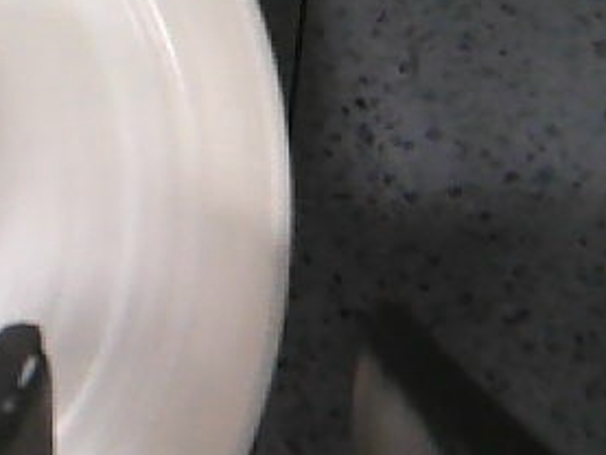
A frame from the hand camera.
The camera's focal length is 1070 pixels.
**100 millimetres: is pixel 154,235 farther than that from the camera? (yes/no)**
yes

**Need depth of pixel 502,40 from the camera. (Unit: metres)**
approximately 0.198 metres

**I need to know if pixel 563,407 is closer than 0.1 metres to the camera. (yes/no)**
no

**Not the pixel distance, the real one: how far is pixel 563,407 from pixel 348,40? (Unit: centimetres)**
approximately 7.4 centimetres

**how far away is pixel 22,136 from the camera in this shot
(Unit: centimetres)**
approximately 19.4 centimetres

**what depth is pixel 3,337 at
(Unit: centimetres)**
approximately 10.6 centimetres

